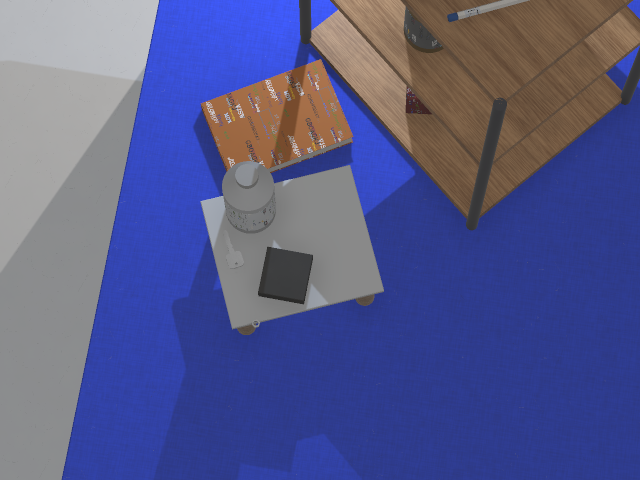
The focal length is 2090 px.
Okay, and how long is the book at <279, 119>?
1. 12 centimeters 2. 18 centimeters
2.
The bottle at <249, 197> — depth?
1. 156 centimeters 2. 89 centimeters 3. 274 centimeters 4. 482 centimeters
3.
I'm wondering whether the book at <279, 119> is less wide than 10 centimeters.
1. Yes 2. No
2.
